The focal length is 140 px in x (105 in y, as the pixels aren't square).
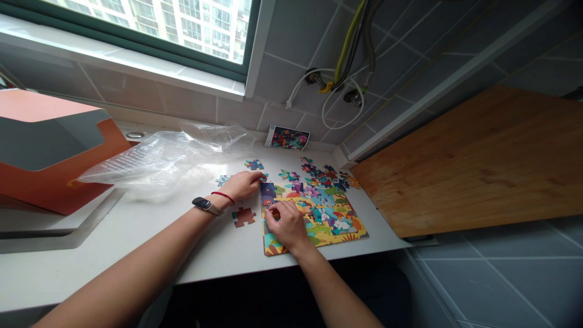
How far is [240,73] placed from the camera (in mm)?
488

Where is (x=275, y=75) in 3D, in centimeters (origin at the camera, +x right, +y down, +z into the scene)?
(-3.5, -31.9, 40.5)

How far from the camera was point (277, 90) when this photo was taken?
44.1 centimetres

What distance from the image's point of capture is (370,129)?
590 millimetres

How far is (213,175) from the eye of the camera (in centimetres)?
42.1

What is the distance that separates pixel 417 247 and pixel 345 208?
0.289 meters

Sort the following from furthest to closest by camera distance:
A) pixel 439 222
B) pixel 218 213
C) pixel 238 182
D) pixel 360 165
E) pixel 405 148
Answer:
1. pixel 360 165
2. pixel 405 148
3. pixel 439 222
4. pixel 238 182
5. pixel 218 213

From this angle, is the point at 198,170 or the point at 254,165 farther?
the point at 254,165

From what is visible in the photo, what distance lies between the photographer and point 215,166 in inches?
17.89

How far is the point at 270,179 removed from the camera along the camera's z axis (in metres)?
0.475

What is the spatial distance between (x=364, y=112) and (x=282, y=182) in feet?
1.595

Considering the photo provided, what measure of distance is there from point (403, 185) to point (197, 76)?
2.660 ft

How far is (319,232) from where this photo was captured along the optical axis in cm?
38.0

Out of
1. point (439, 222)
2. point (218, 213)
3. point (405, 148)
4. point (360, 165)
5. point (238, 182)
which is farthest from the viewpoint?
point (360, 165)

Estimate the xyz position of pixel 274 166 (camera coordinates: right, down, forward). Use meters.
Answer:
(-0.049, 0.035, 0.524)

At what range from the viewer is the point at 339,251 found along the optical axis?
1.184 feet

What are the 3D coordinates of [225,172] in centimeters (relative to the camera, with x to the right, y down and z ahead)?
(-19.4, 5.2, 44.2)

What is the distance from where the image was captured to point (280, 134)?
0.584m

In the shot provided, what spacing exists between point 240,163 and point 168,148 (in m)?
0.200

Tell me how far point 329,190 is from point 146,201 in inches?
20.02

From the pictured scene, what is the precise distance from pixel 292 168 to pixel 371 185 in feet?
1.098

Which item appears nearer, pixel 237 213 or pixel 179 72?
pixel 237 213

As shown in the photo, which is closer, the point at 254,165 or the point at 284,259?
the point at 284,259
